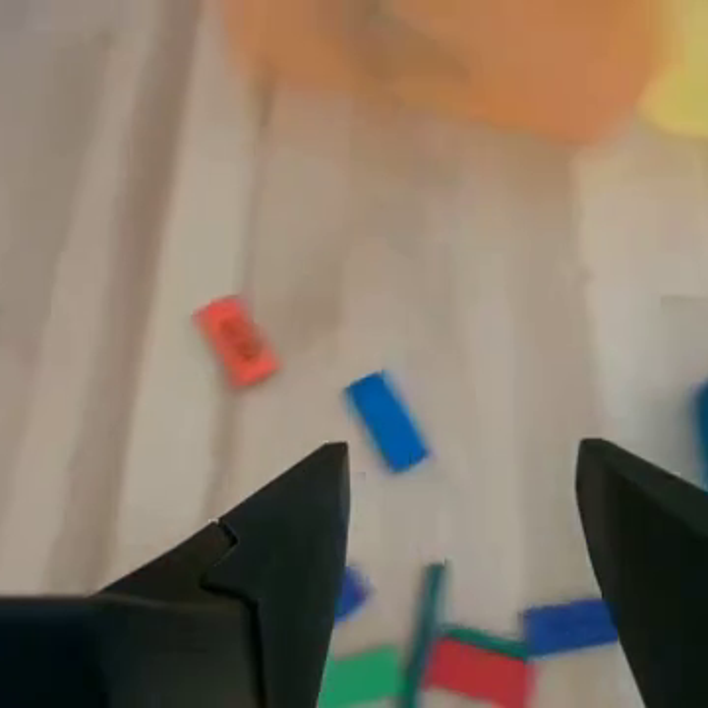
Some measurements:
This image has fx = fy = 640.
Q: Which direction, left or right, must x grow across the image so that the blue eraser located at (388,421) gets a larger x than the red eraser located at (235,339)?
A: right
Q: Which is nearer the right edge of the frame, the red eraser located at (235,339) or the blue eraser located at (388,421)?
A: the blue eraser
